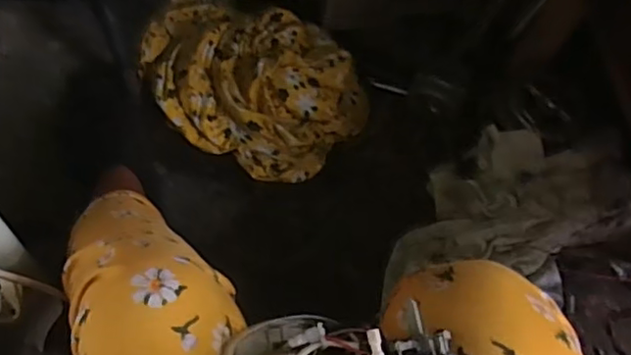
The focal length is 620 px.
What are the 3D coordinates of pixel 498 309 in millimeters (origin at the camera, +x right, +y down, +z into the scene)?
(107, 78, 378)

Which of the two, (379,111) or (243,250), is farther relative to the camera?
(379,111)

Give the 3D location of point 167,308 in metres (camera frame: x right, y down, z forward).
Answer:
(-0.088, 0.077, 0.357)

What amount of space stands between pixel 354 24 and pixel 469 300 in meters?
0.648

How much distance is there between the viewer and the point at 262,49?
88.5 centimetres

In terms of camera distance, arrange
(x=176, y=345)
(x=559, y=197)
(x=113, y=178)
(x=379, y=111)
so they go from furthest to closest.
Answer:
(x=379, y=111) > (x=559, y=197) > (x=113, y=178) > (x=176, y=345)

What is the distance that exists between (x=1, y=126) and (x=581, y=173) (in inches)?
31.61

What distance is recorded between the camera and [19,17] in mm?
941

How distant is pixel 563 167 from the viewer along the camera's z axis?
2.756 feet

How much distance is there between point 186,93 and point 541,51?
0.482 meters

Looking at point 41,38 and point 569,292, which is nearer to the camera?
point 569,292

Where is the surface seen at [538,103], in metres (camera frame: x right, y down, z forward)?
(0.295, -0.098, 0.865)

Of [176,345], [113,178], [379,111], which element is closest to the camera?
[176,345]

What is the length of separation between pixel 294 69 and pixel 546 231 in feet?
1.291

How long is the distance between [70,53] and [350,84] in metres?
0.430

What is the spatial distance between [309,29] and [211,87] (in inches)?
6.82

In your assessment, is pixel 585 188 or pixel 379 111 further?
pixel 379 111

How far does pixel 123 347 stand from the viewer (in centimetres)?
35.5

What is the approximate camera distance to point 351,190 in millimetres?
863

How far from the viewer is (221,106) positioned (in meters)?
0.870

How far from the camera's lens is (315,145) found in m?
0.867

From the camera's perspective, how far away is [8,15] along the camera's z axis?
94.1cm

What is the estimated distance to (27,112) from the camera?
2.902 feet
